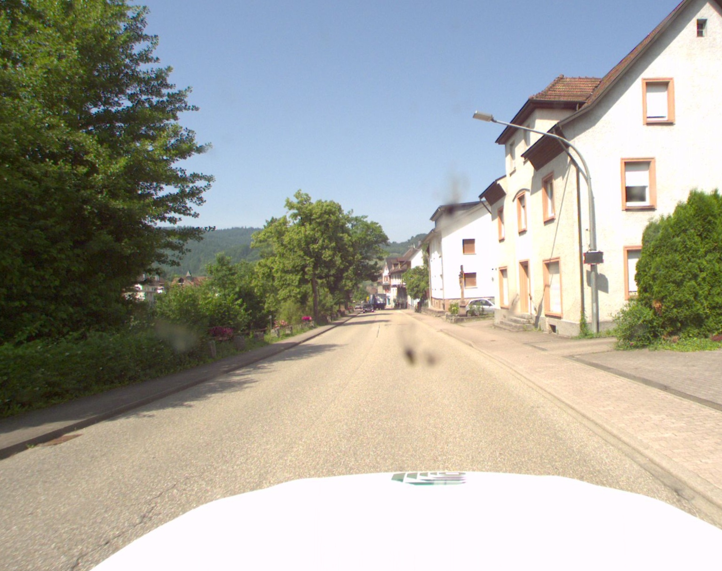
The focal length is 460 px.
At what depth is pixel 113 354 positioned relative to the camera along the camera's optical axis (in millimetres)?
9833

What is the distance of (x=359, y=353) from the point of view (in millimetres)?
14425

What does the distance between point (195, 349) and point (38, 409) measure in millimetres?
5321

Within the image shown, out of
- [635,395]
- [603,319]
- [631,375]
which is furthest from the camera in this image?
[603,319]

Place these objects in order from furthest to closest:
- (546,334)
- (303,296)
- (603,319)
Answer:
1. (303,296)
2. (546,334)
3. (603,319)

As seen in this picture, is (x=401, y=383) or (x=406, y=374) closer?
(x=401, y=383)

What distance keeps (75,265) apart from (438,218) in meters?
37.7

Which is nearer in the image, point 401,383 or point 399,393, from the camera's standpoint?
point 399,393

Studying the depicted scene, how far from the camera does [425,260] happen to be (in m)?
56.0

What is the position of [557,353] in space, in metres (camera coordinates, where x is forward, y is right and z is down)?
(11.36, 5.23, 1.76)

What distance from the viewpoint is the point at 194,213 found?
13437 mm

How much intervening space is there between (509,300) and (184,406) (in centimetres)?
1839

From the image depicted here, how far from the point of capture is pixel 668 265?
985 centimetres

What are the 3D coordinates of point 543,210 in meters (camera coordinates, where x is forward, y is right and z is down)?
(17.38, 7.36, -2.96)

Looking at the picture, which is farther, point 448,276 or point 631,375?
point 448,276

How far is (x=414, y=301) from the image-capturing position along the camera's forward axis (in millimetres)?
67111

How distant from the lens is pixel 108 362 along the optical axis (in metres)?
9.83

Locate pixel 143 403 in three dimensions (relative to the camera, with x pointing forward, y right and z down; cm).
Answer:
(862, -375, 206)

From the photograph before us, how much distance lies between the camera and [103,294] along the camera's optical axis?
1239cm

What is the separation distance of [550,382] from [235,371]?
842cm

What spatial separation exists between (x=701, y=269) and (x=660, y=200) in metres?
5.62

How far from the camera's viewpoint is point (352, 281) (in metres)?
73.0

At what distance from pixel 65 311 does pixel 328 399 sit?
700cm
